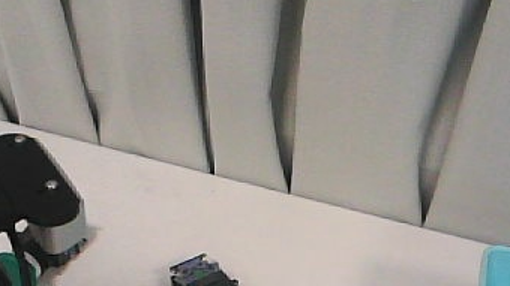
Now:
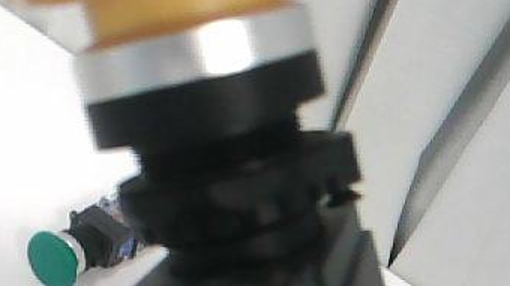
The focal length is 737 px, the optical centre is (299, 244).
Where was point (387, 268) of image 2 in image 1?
[288, 193]
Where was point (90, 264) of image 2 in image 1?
[47, 266]
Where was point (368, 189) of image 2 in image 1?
[245, 136]
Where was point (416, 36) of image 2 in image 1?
[224, 7]
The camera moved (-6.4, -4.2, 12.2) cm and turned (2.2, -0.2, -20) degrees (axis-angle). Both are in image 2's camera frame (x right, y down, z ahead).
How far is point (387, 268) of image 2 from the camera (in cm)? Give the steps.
Same point in image 1: (288, 193)
Lens distortion: small
Without the rotation = (288, 193) rotated by (-2.2, 0.2, 20) degrees = (304, 221)
Shift in x = 304 - 387 = -83 px
Pixels from centre = 304 - 299 = 5 px
Depth = (focal length · move right - pixels from centre · move ahead) / shift = (737 · (-6.4) - 5 · 12.2) / (-83) = (-4716.8 - 61) / (-83) = -4777.8 / (-83) = 57.6 cm
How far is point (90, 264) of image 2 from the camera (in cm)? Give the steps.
Same point in image 1: (47, 266)
Lens distortion: small
Without the rotation = (47, 266) rotated by (-2.2, 0.2, 20) degrees = (53, 207)
Shift in y = 207 - 264 = -57 px
Pixels from centre = 207 - 244 = -37 px
Depth = (focal length · move down - pixels from centre · move ahead) / shift = (737 · (-4.2) - (-37) · 12.2) / (-57) = (-3095.4 - (-451.4)) / (-57) = -2644 / (-57) = 46.4 cm
